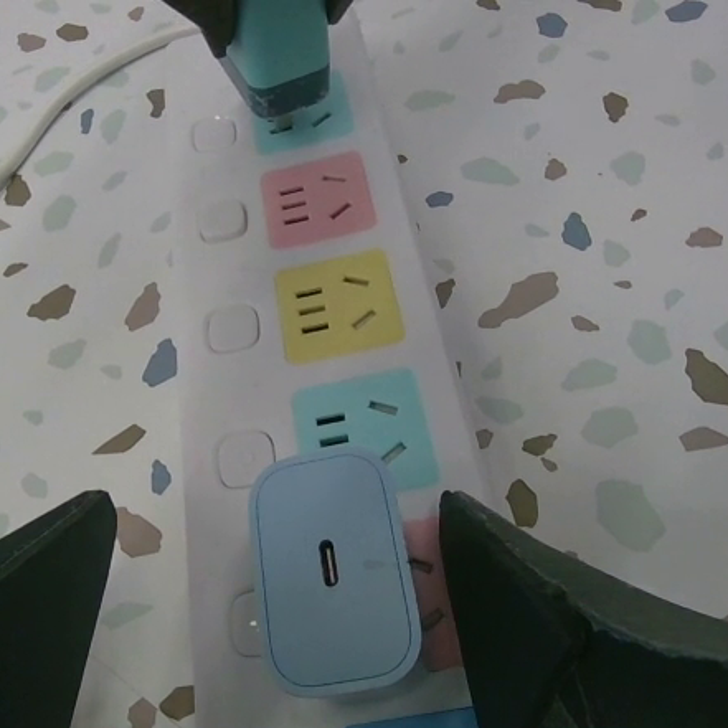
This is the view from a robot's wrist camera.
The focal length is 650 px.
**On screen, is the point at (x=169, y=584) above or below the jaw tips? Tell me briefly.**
The point at (x=169, y=584) appears below the jaw tips in the image.

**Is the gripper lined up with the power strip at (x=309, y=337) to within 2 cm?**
yep

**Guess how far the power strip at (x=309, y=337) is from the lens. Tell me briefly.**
I'd say 18 cm.

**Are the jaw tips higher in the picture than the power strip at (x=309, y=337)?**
Nope.

